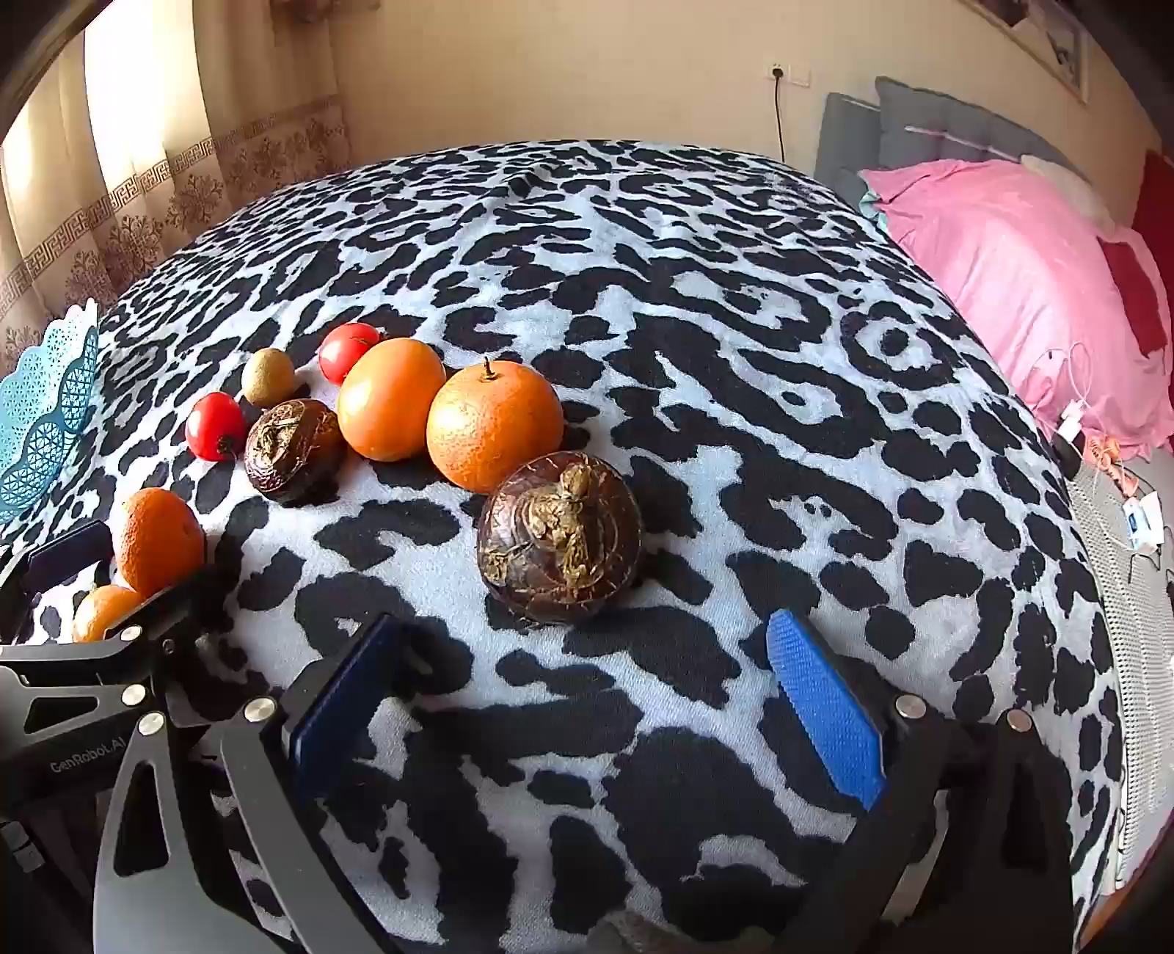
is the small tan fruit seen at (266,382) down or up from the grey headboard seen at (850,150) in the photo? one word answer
Down

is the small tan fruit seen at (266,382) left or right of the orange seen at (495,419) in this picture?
Left

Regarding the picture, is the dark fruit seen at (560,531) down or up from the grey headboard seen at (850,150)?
Down

